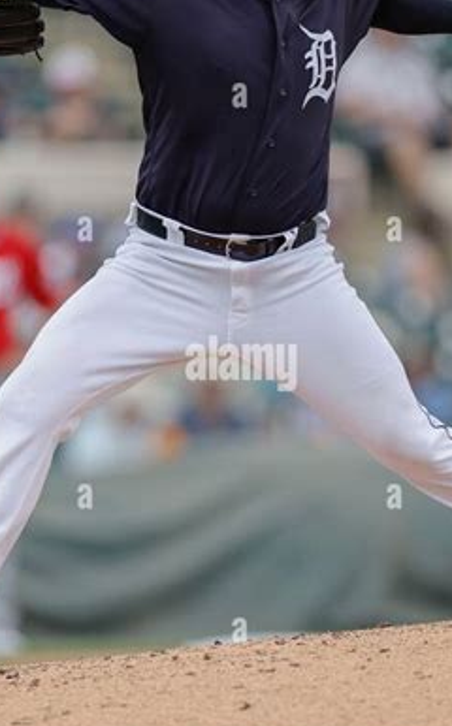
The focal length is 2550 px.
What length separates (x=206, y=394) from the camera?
12.6 metres

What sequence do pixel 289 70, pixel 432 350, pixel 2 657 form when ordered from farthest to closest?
pixel 432 350 → pixel 2 657 → pixel 289 70

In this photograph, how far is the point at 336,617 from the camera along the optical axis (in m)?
11.6

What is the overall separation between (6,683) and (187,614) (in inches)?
197

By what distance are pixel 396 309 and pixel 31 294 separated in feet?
10.6

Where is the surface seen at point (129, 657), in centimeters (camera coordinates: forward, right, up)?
(693, -26, -80)

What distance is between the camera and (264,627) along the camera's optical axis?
37.9ft

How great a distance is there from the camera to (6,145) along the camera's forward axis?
13.7 meters

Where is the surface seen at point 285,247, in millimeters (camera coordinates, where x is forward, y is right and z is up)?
(6307, 147, 287)

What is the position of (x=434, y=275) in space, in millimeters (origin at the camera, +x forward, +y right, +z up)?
(13583, 1110, 467)

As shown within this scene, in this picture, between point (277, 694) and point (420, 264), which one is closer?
point (277, 694)

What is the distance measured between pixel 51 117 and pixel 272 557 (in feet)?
11.6

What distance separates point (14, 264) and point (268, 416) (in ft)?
9.30

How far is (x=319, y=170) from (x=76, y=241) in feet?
21.8

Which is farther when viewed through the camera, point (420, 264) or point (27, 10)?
point (420, 264)

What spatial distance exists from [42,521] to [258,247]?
5.34 metres

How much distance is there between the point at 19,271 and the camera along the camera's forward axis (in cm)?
1034

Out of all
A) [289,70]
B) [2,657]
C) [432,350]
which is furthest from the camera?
[432,350]

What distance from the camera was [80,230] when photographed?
12660 mm

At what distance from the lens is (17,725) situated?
20.3ft

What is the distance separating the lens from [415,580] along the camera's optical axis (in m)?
11.6

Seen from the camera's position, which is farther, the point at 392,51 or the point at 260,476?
the point at 392,51

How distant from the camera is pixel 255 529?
1160cm
